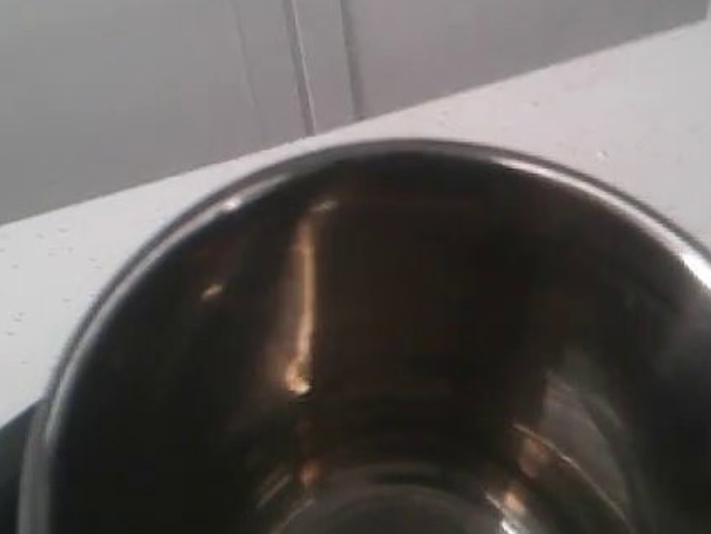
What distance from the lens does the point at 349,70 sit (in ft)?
3.268

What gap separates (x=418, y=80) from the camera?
104.4cm

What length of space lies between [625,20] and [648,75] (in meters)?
0.646

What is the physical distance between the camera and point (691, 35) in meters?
0.549

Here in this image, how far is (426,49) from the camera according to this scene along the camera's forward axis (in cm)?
101.6

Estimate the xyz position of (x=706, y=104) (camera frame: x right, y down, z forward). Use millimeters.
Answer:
(216, -100, 492)

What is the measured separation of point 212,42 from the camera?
906 millimetres

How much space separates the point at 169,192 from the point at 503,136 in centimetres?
20.2

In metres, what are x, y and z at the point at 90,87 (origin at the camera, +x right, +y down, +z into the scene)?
(-0.284, -0.193, 0.886)

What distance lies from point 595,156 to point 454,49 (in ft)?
1.978

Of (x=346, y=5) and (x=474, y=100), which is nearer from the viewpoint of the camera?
(x=474, y=100)

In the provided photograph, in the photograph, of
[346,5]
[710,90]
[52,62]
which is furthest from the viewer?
[346,5]

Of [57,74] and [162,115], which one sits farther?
[162,115]

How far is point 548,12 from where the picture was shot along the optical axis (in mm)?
1044

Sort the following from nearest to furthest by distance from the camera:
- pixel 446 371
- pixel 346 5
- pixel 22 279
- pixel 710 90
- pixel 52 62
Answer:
pixel 446 371 → pixel 22 279 → pixel 710 90 → pixel 52 62 → pixel 346 5

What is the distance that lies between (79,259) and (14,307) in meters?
0.040

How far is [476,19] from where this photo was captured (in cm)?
101.3

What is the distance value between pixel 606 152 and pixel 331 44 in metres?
0.562

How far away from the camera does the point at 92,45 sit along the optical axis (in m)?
0.857

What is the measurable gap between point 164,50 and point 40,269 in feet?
1.655

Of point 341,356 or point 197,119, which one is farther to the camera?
point 197,119

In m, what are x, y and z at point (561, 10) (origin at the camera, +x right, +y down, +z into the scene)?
(0.272, -0.338, 1.049)

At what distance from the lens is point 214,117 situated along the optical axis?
3.184 ft
